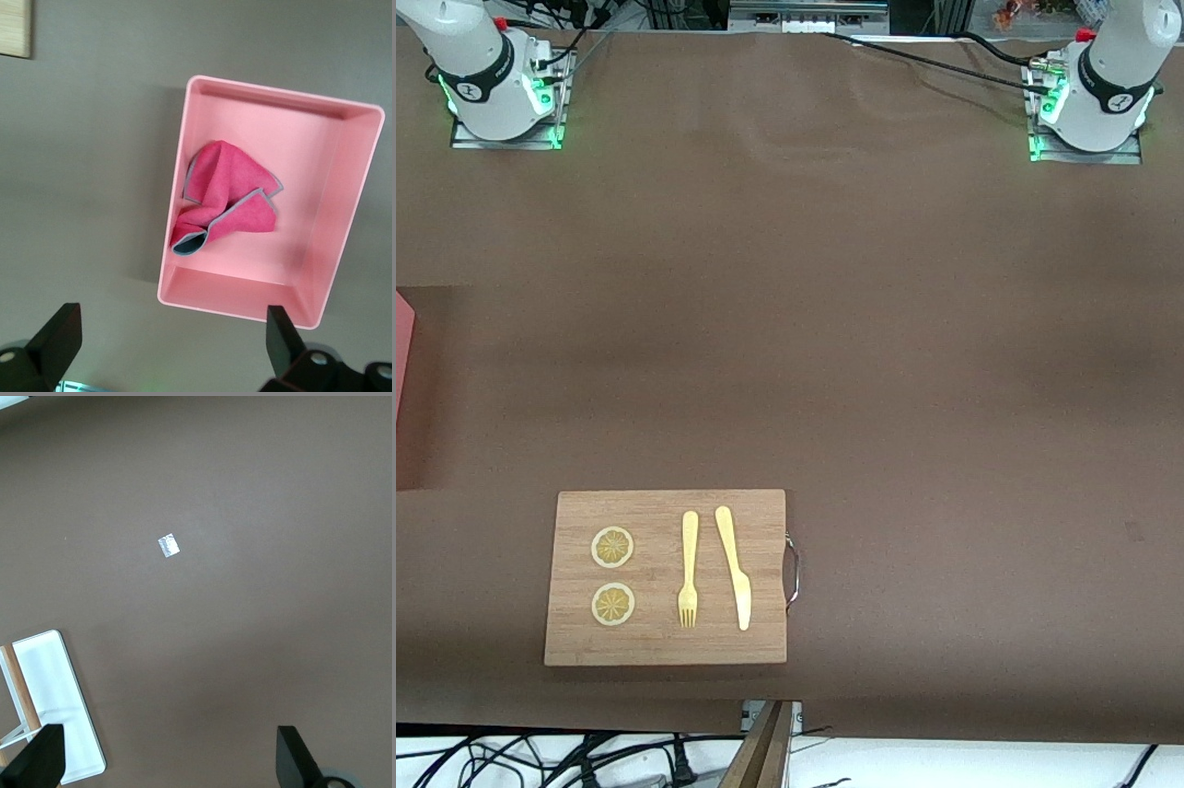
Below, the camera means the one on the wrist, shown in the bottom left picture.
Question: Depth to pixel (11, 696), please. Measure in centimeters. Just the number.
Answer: 57.5

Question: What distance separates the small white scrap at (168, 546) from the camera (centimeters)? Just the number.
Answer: 55.8

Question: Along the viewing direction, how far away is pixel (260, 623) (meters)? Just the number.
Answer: 0.555

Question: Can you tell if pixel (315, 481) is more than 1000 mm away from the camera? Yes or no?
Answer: no

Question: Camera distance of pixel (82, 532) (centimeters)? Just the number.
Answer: 56.4

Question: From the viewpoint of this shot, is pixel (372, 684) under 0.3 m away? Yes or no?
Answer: no

